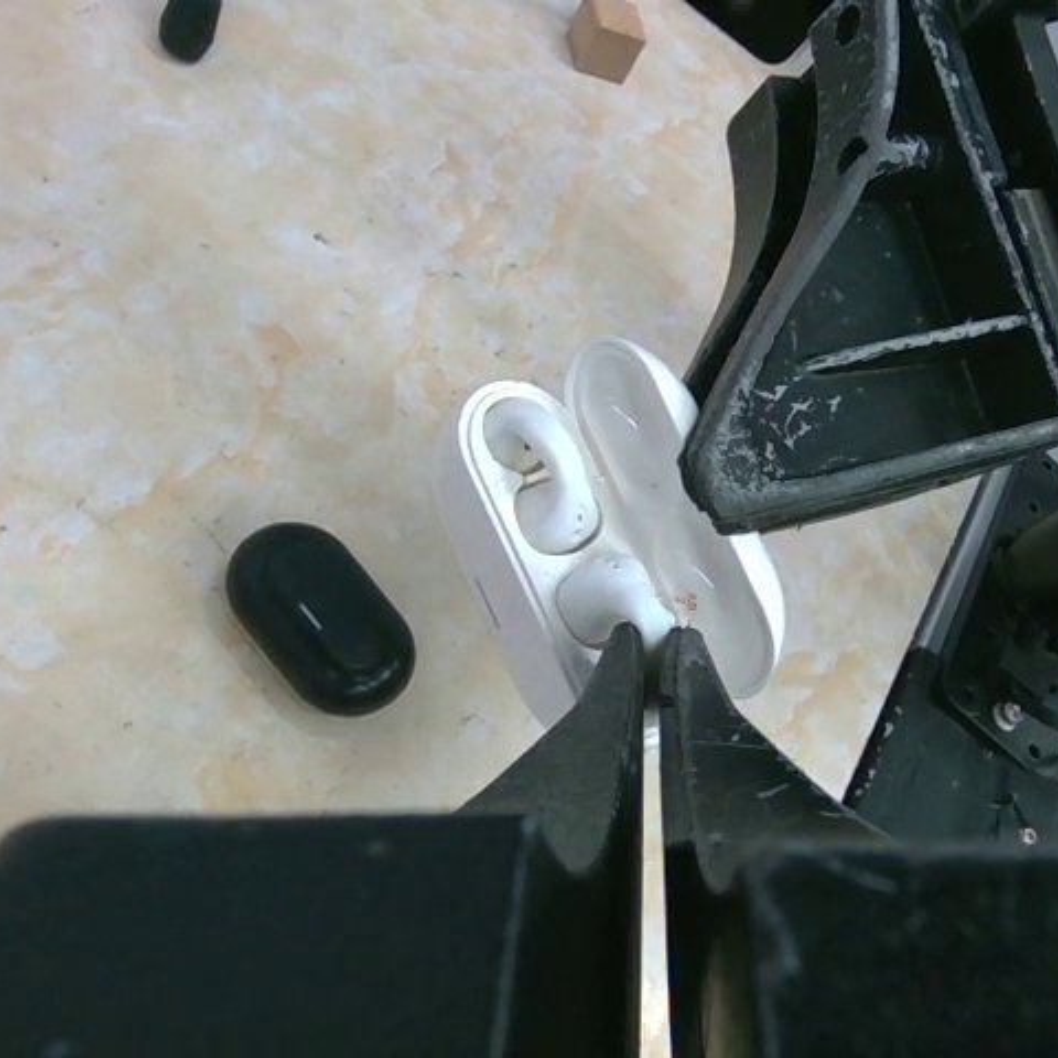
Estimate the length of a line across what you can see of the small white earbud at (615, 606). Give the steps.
Real size ≈ 1.5 cm
Edge pixels: (572, 633), (651, 585)
Apparent size = sqrt((651 - 572)^2 + (633 - 585)^2) = 92 px
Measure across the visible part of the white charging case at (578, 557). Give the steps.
Real size ≈ 4.0 cm
Edge pixels: (481, 602), (693, 506)
Apparent size = sqrt((693 - 481)^2 + (602 - 506)^2) = 233 px
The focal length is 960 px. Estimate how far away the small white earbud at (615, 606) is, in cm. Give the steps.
Depth = focal length * real size / apparent size = 960 * 1.5 / 92 = 15.7 cm
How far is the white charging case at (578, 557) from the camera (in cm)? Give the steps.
Depth = focal length * real size / apparent size = 960 * 4.0 / 233 = 16.5 cm
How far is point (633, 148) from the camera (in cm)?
50.9
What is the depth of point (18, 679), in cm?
26.1
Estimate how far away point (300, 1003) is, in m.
0.03
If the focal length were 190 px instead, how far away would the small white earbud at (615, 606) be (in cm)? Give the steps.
Depth = focal length * real size / apparent size = 190 * 1.5 / 92 = 3.1 cm
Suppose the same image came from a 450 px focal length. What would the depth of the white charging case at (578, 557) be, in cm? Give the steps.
Depth = focal length * real size / apparent size = 450 * 4.0 / 233 = 7.7 cm
